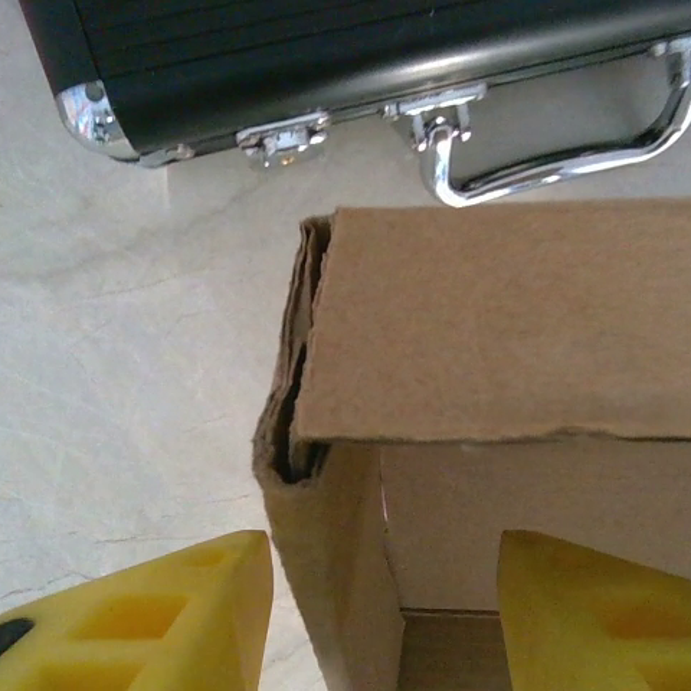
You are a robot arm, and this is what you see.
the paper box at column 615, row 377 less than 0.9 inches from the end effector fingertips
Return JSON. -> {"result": false}
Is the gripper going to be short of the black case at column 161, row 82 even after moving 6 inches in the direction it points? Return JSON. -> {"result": false}
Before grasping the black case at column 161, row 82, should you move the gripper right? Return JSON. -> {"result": false}
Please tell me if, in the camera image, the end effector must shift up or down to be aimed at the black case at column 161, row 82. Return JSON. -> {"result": "up"}
